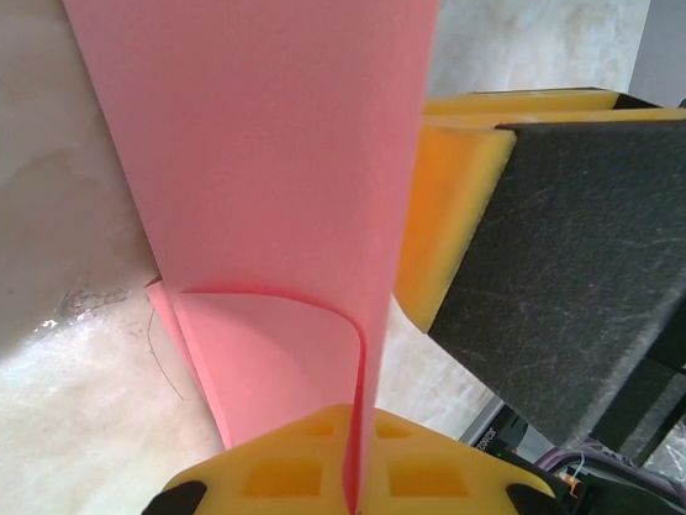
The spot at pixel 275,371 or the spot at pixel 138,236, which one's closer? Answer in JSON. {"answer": "spot at pixel 138,236"}
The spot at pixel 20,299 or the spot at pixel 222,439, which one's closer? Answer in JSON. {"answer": "spot at pixel 20,299"}
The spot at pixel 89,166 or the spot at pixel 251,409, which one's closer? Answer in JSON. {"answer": "spot at pixel 89,166"}
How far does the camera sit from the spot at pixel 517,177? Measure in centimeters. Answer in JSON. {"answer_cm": 8.1}
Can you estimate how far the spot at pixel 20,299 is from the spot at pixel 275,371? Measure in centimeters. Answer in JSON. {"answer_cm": 5.9}
